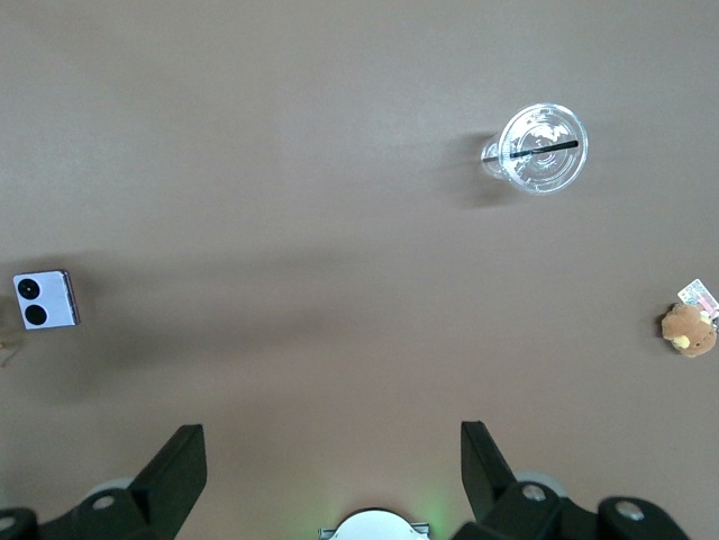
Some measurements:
Tell me how far into the scene point <426, 266> sits, measured from the camera. Tell me briefly.
Approximately 0.637 m.

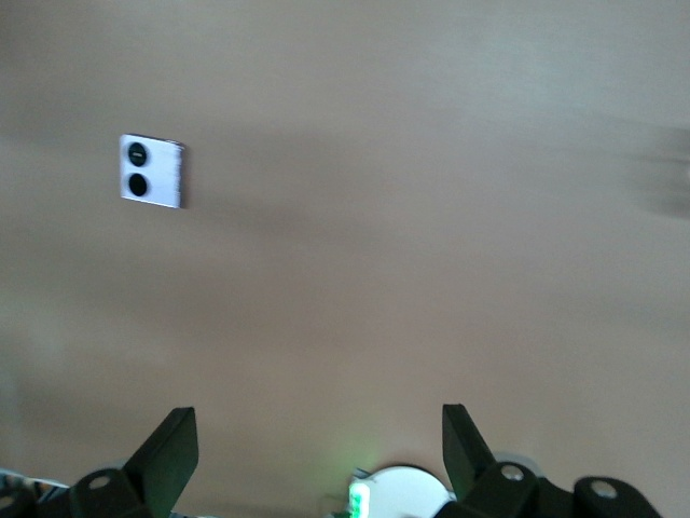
Tell me how far into the scene point <617, 249> sits, measured from the camera. Tell me briefly.
Approximately 0.526 m.

